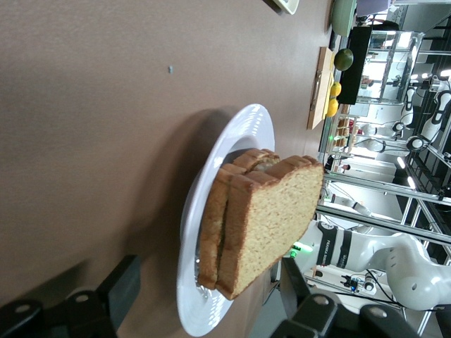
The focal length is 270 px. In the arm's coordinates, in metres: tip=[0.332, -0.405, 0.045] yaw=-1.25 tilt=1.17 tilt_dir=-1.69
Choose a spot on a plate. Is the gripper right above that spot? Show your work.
Plate: at (202, 306)
Where the gripper would land: (183, 265)
Offset right in the image ~ 0.027 m
Offset up in the image ~ -0.080 m
Image right, in the arm's axes = (cos(yaw), sin(yaw)) = (cos(-1.25), sin(-1.25)) = (0.315, -0.949)
Image up, in the arm's axes = (-sin(yaw), cos(yaw)) = (0.949, 0.315)
Move = offset right * image right + offset up * image up = 0.027 * (0.315, -0.949) + (-0.080) * (0.949, 0.315) = (-0.067, -0.051) m
Goal = tip + move = (0.332, -0.405) + (-0.067, -0.051) = (0.265, -0.456) m
Distance to move = sqrt((-0.067)**2 + (-0.051)**2) = 0.084 m
Lined up (within 0.02 m)? 0.084 >= 0.02, so no
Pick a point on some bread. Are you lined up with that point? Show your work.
Bread: at (271, 204)
Where the gripper would land: (183, 265)
Offset right in the image ~ 0.084 m
Offset up in the image ~ 0.002 m
Image right, in the arm's axes = (cos(yaw), sin(yaw)) = (cos(-1.25), sin(-1.25)) = (0.315, -0.949)
Image up, in the arm's axes = (-sin(yaw), cos(yaw)) = (0.949, 0.315)
Move = offset right * image right + offset up * image up = 0.084 * (0.315, -0.949) + 0.002 * (0.949, 0.315) = (0.028, -0.079) m
Goal = tip + move = (0.332, -0.405) + (0.028, -0.079) = (0.360, -0.484) m
Distance to move = sqrt(0.028**2 + (-0.079)**2) = 0.084 m
Lined up (within 0.02 m)? 0.084 >= 0.02, so no
